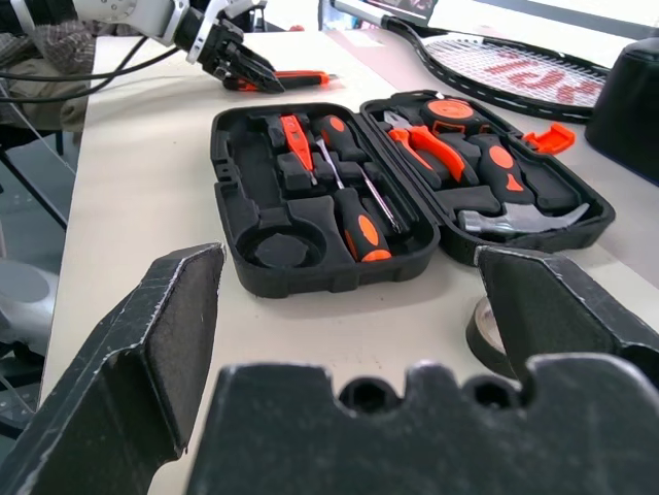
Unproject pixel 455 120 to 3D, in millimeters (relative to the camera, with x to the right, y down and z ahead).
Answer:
(131, -121, 407)

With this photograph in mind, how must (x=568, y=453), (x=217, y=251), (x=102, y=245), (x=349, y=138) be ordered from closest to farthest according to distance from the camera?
(x=568, y=453) → (x=217, y=251) → (x=102, y=245) → (x=349, y=138)

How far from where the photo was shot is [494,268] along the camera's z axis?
0.094 metres

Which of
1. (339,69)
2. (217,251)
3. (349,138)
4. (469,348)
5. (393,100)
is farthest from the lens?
(339,69)

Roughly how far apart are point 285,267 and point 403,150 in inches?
6.64

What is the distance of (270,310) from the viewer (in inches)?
9.75

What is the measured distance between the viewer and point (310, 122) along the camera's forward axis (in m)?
0.418

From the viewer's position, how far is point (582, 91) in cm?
57.4

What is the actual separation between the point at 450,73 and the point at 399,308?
42.6 cm

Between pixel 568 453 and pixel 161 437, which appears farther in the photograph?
pixel 161 437

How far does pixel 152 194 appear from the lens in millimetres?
333

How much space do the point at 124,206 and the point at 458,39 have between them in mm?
659

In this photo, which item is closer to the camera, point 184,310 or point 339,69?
point 184,310

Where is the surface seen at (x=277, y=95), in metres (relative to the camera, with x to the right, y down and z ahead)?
(-0.060, -0.184, 0.513)

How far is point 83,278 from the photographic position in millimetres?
258

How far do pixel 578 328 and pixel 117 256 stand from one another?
0.278 metres

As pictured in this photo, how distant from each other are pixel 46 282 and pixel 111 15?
0.293m

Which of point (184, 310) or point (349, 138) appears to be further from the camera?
point (349, 138)

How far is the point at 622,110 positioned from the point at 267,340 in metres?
0.424

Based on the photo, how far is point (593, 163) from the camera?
0.423 metres

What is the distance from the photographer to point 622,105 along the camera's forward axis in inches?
16.15

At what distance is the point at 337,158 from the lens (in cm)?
35.6

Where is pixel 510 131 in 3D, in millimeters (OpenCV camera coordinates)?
(179, -106, 394)
